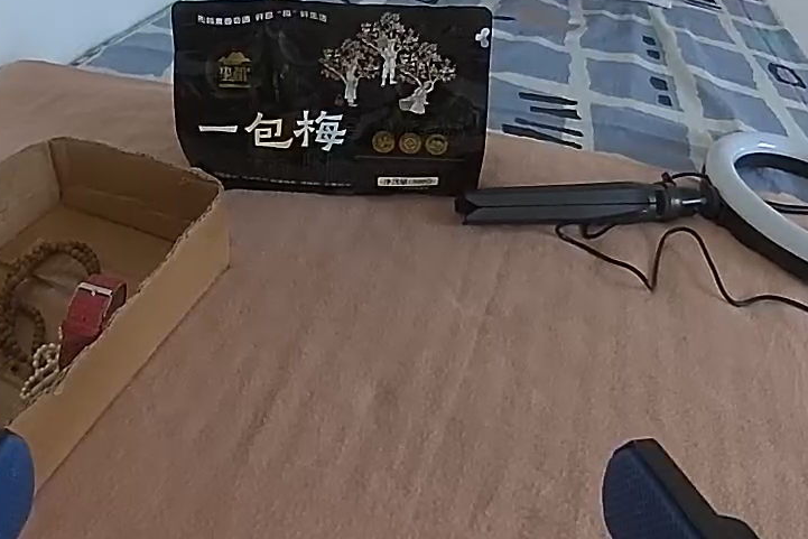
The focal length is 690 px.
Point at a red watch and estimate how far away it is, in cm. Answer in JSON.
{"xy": [96, 296], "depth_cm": 34.4}
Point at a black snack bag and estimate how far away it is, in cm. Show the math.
Location: (290, 94)
Endpoints: (174, 88), (486, 102)
Size in the image = √((486 − 174)² + (102 − 88)²) = 312 px
Real size ≈ 23.3 cm
Distance = focal length × real size ÷ size in the image = 690 × 23.3 ÷ 312 = 51.5 cm
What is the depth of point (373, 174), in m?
0.53
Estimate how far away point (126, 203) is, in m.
0.49
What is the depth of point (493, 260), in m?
0.48
